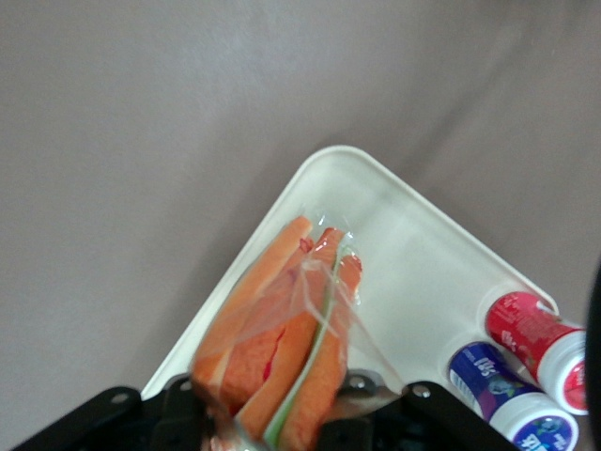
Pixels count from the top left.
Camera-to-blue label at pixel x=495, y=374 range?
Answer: The range from the camera to the blue label at pixel x=495, y=374 is 27.7 cm.
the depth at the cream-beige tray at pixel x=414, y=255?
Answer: Looking through the camera, the cream-beige tray at pixel x=414, y=255 is about 28.6 cm away.
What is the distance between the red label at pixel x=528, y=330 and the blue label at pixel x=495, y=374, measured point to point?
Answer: The distance of the red label at pixel x=528, y=330 from the blue label at pixel x=495, y=374 is about 4.3 cm.
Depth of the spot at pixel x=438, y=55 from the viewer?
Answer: From the lens, the spot at pixel x=438, y=55 is about 24.8 cm away.
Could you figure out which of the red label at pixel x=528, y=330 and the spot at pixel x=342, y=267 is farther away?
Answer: Of the two, the red label at pixel x=528, y=330 and the spot at pixel x=342, y=267, the farther is the red label at pixel x=528, y=330.
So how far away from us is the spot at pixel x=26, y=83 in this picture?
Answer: Looking through the camera, the spot at pixel x=26, y=83 is about 22.6 cm away.
